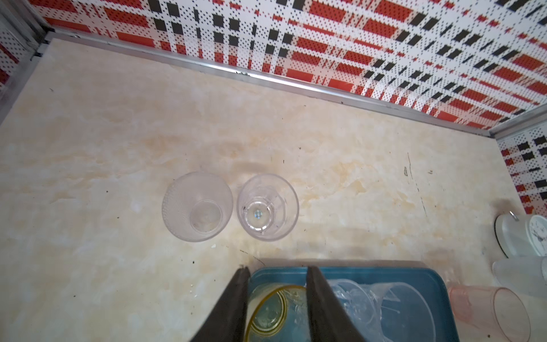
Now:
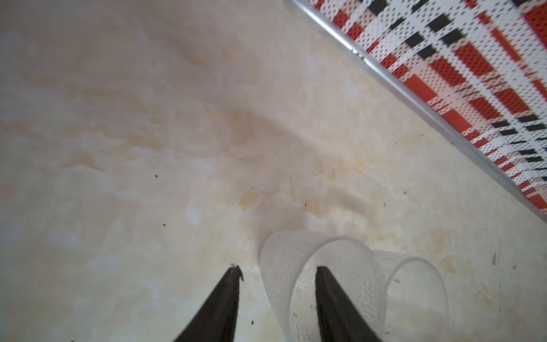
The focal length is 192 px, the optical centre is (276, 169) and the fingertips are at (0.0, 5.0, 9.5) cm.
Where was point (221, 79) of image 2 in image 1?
[137, 124]
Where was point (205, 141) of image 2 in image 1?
[134, 162]
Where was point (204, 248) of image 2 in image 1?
[148, 224]
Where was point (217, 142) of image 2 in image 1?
[142, 160]
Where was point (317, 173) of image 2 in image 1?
[221, 157]
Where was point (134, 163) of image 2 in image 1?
[91, 188]
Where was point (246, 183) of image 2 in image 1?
[168, 178]
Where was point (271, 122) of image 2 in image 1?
[178, 137]
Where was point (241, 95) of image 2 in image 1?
[153, 129]
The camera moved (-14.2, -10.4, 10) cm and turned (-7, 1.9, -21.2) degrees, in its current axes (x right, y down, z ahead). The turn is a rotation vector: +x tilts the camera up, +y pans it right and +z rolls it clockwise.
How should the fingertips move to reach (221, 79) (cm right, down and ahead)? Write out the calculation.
In image 1: (137, 124)
Lens distortion: small
With the camera's turn undone = (137, 124) rotated by (7, -1.9, 21.2) degrees = (152, 44)
Parallax in x = 152 - 221 = -69 px
Pixels from centre = 152 - 276 = -124 px
Depth = (focal length * move right - pixels from centre * move ahead) / parallax = (192 * (-14.2) - (-124) * 10) / (-69) = (-2726.4 - (-1240)) / (-69) = -1486.4 / (-69) = 21.5 cm
Right of the camera ≈ -6.2 cm
Down from the camera ≈ -9.4 cm
Offset = (right, down, depth) - fingertips = (-6.2, -9.4, 21.5) - (0.0, 5.0, 9.5) = (-6.2, -14.4, 12.0) cm
Between the fingers? no
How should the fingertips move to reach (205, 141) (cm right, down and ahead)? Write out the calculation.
In image 1: (134, 162)
Lens distortion: small
With the camera's turn undone = (134, 162) rotated by (7, -1.9, 21.2) degrees = (137, 83)
Parallax in x = 137 - 205 = -68 px
Pixels from centre = 137 - 276 = -139 px
Depth = (focal length * move right - pixels from centre * move ahead) / parallax = (192 * (-14.2) - (-139) * 10) / (-68) = (-2726.4 - (-1390)) / (-68) = -1336.4 / (-68) = 19.7 cm
Right of the camera ≈ -7.3 cm
Down from the camera ≈ -2.6 cm
Offset = (right, down, depth) - fingertips = (-7.3, -2.6, 19.7) - (0.0, 5.0, 9.5) = (-7.3, -7.6, 10.2) cm
Between the fingers? no
